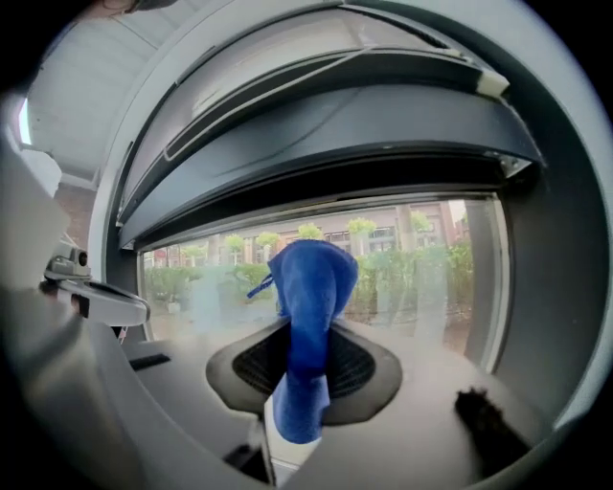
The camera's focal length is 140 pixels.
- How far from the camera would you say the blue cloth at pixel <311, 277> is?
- 92 millimetres.
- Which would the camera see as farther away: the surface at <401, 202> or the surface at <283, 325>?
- The surface at <401, 202> lies farther out.
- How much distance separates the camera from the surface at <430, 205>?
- Close to 142 millimetres.
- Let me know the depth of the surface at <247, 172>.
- Its depth is about 94 millimetres.
